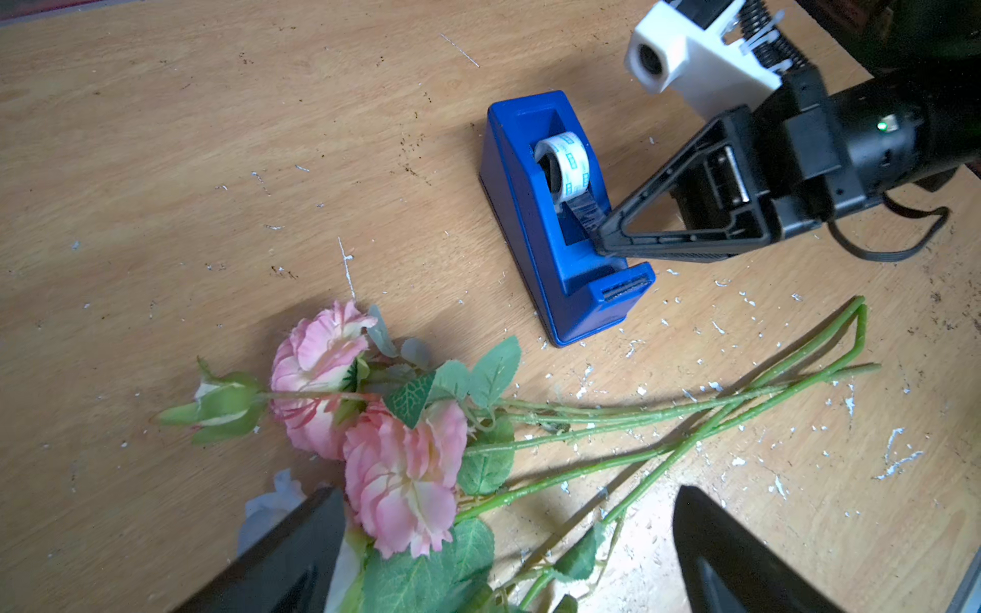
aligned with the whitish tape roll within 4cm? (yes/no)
No.
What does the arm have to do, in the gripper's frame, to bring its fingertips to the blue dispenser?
2cm right, 2cm up and 16cm forward.
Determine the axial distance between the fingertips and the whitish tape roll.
16cm.
